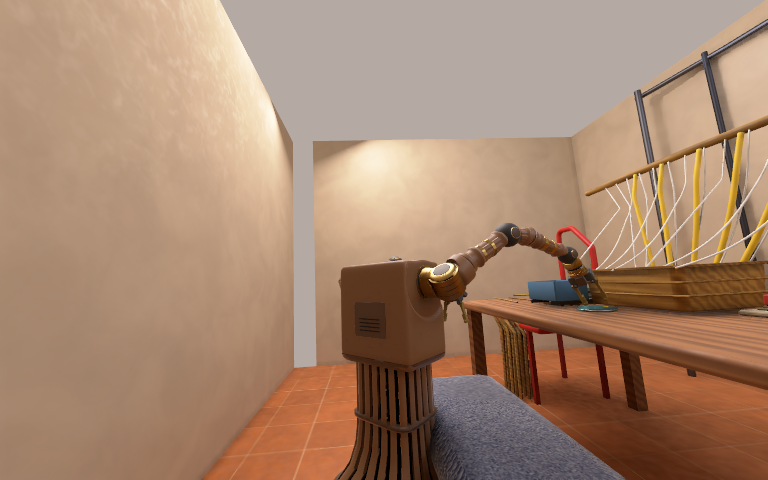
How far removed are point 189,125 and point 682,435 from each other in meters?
2.949

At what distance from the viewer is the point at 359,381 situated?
1.031m

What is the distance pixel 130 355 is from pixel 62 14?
40.65 inches

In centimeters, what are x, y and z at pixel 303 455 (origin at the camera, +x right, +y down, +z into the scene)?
(-42.0, 112.5, 148.9)

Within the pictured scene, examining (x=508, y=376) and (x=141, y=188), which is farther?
(x=508, y=376)

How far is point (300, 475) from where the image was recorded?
1334mm

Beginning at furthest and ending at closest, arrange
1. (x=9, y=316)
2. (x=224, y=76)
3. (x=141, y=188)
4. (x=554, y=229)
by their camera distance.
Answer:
1. (x=554, y=229)
2. (x=224, y=76)
3. (x=141, y=188)
4. (x=9, y=316)

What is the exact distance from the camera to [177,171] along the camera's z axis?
4.122 ft

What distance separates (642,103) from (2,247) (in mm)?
3966

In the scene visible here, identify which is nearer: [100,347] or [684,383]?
[100,347]

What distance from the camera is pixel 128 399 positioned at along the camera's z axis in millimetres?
953

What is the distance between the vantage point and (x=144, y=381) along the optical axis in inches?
40.32

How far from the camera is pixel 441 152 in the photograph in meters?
3.546

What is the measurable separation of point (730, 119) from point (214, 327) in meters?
3.757

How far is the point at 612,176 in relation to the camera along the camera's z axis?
311.1 centimetres

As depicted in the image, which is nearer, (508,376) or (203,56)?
(203,56)

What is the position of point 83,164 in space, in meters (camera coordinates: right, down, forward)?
(-0.876, -0.220, 0.831)

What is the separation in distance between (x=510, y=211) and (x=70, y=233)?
364.2 centimetres

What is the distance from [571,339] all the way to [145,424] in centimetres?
383.5

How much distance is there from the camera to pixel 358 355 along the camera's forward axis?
1.023 m

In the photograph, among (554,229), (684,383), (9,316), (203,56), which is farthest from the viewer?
(554,229)

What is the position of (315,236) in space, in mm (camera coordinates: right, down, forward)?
(-792, -40, 3294)

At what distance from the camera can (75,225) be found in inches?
31.54
